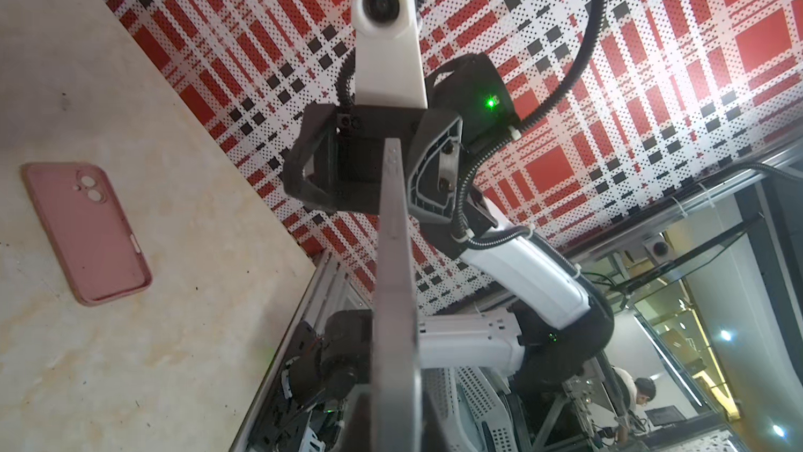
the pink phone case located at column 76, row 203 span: 6.1 inches
